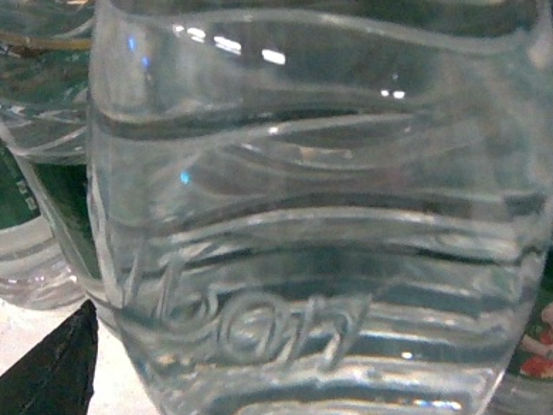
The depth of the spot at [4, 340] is 25 centimetres.
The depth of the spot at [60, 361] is 8 centimetres.
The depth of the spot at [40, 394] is 8 centimetres.
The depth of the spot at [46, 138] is 15 centimetres.
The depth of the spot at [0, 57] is 14 centimetres.
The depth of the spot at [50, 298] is 25 centimetres.
